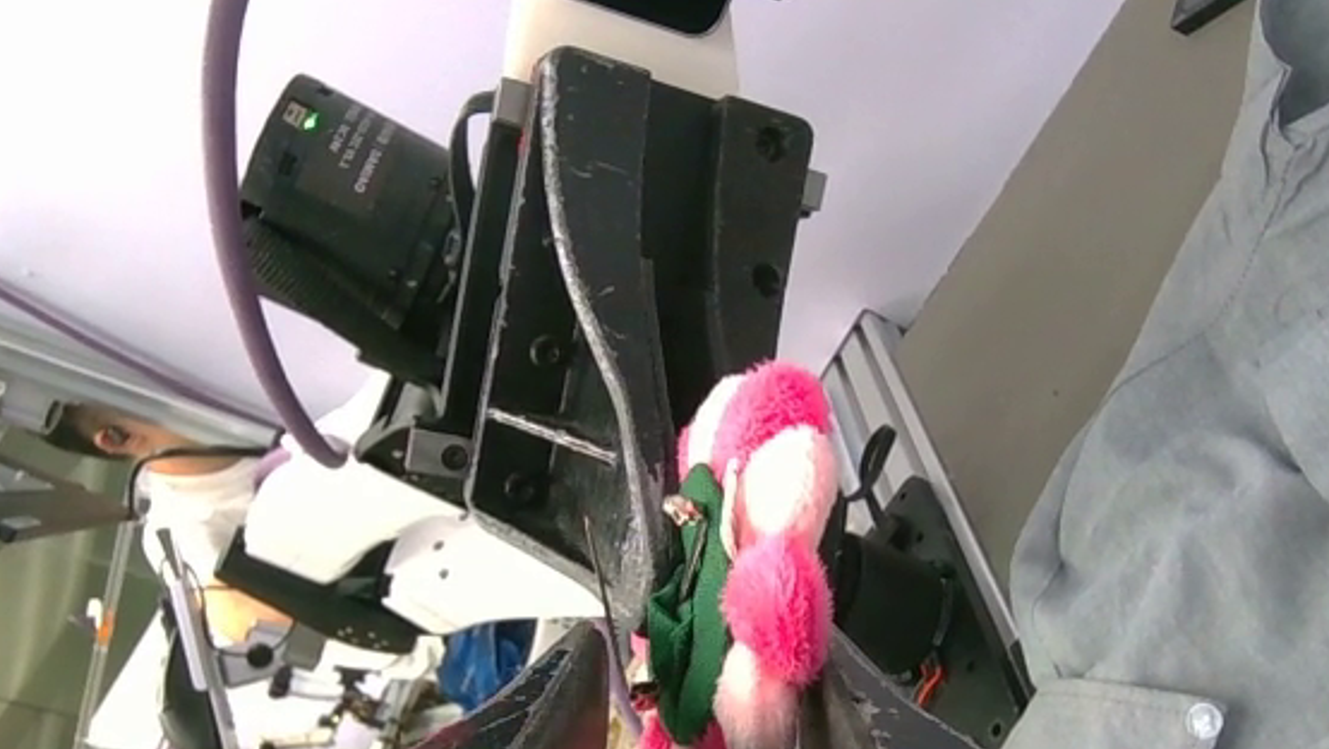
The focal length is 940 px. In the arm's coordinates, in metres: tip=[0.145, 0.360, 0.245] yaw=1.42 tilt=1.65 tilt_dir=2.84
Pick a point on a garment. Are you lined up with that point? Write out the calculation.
Garment: at (1251, 579)
Spot straight below the gripper: (703, 637)
Error right in the image ≈ -0.008 m (measured in the arm's xy plane; from this camera angle, the point appears right of the landing spot)
Error up in the image ≈ 0.125 m
Image right, in the arm's axes = (cos(yaw), sin(yaw)) = (cos(1.42), sin(1.42)) = (0.150, 0.989)
Image up, in the arm's axes = (-sin(yaw), cos(yaw)) = (-0.989, 0.150)
Move = error right * image right + error up * image up = -0.008 * (0.150, 0.989) + 0.125 * (-0.989, 0.150) = (-0.125, 0.011) m
Goal = tip + move = (0.145, 0.360) + (-0.125, 0.011) = (0.020, 0.371) m
Length of the move = sqrt((-0.125)^2 + 0.011^2) = 0.125 m
Lined up (within 0.02 m)? 0.125 >= 0.02, so no
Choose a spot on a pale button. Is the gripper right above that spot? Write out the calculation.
Pale button: at (1203, 718)
Spot straight below the gripper: (703, 637)
Error right in the image ≈ -0.043 m (measured in the arm's xy plane; from this camera angle, the point appears right of the landing spot)
Error up in the image ≈ 0.090 m (measured in the arm's xy plane; from this camera angle, the point appears below the landing spot)
Image right, in the arm's axes = (cos(yaw), sin(yaw)) = (cos(1.42), sin(1.42)) = (0.150, 0.989)
Image up, in the arm's axes = (-sin(yaw), cos(yaw)) = (-0.989, 0.150)
Move = error right * image right + error up * image up = -0.043 * (0.150, 0.989) + 0.090 * (-0.989, 0.150) = (-0.095, -0.029) m
Goal = tip + move = (0.145, 0.360) + (-0.095, -0.029) = (0.050, 0.331) m
Length of the move = sqrt((-0.095)^2 + (-0.029)^2) = 0.099 m
Lined up (within 0.02 m)? 0.099 >= 0.02, so no
